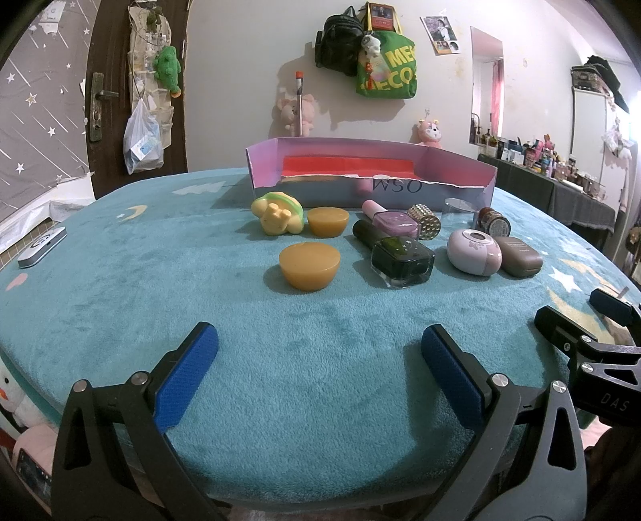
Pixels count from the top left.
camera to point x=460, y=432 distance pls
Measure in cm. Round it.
Around 7 cm
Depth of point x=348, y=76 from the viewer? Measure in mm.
Around 1080 mm
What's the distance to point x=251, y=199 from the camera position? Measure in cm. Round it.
Around 30 cm
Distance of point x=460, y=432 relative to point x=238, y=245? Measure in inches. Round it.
Around 8 in
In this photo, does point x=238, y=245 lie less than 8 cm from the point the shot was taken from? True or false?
False
